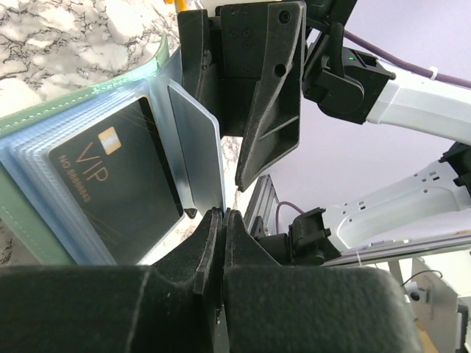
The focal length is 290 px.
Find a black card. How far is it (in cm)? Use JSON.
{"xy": [113, 168], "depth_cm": 14.5}
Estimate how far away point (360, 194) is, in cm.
77.5
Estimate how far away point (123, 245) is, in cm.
15.5
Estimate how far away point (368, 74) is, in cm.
27.8
